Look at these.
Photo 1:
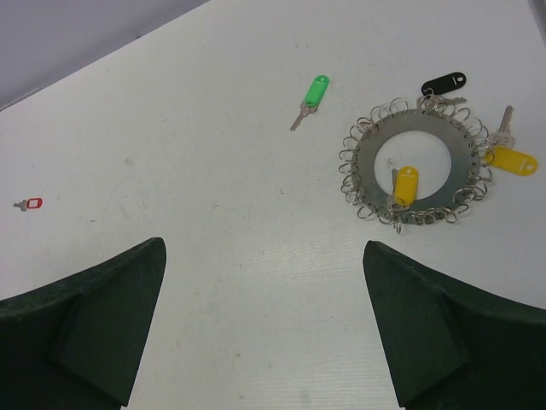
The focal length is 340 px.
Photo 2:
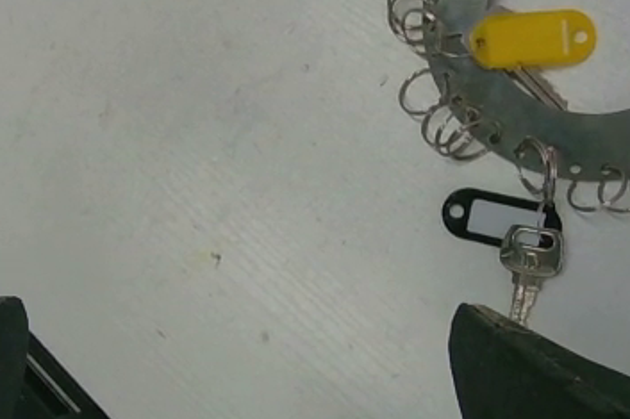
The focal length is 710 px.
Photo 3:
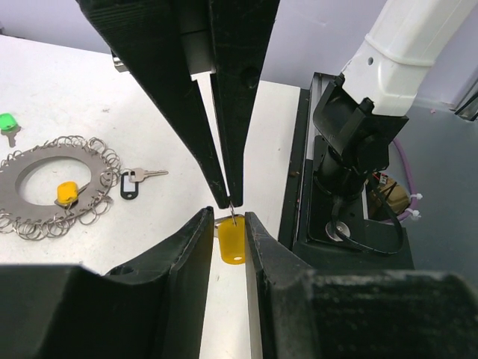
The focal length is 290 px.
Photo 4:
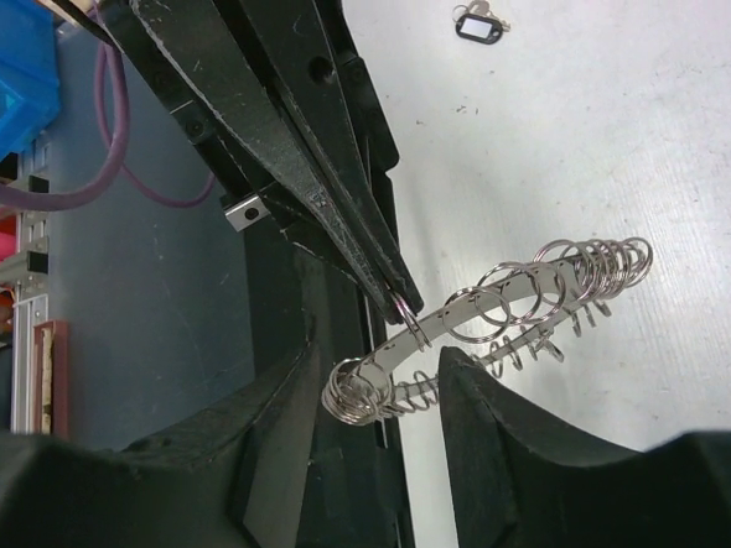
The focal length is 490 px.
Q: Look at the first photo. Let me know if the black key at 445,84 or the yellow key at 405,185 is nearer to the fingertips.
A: The yellow key.
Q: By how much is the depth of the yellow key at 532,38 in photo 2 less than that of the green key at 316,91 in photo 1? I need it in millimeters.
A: 179 mm.
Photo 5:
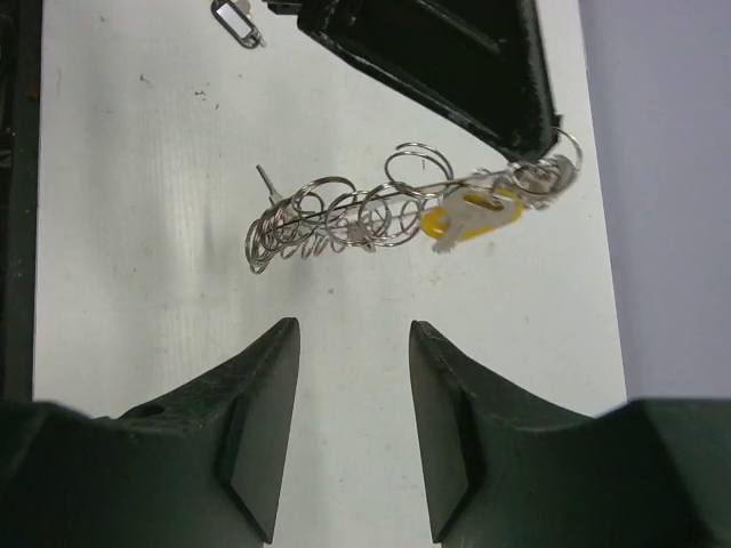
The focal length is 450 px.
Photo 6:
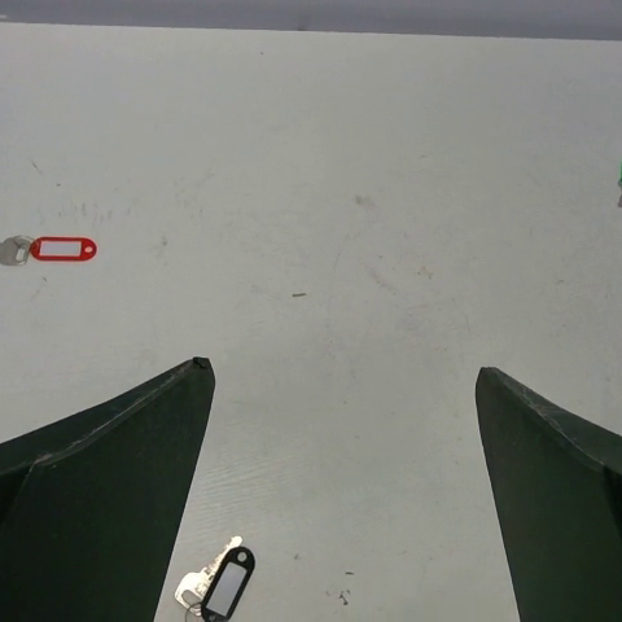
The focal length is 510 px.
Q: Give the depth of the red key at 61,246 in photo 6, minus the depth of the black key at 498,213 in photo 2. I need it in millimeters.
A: 121 mm.
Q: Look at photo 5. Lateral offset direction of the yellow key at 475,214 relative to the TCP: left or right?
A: Right.
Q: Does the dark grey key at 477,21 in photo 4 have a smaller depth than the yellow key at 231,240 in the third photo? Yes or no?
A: No.
